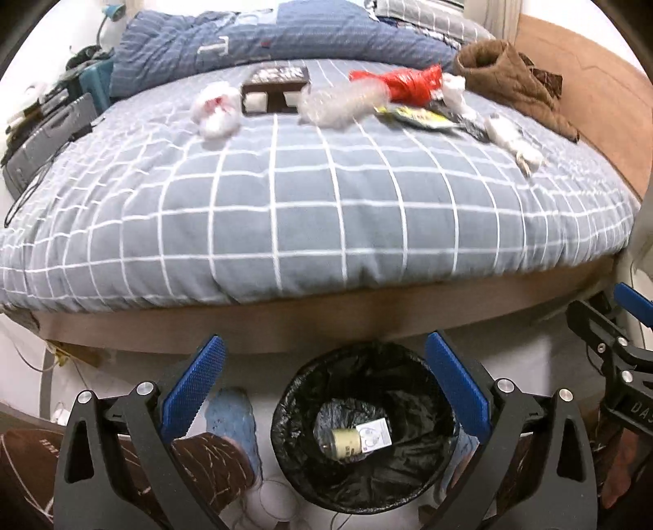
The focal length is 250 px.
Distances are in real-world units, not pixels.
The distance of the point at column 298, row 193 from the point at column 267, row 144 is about 8.2 centimeters.
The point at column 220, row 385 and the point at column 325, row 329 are 42.8 centimeters apart.
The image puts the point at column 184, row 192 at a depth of 17.9 centimeters.
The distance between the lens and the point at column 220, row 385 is 55.6 centimeters.
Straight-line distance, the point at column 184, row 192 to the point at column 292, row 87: 20.2 centimeters.
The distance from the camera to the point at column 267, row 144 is 22.1 centimeters.
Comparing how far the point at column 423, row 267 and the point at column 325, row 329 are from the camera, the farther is the point at column 325, row 329.
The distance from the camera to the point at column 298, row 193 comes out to 18.4 centimeters.
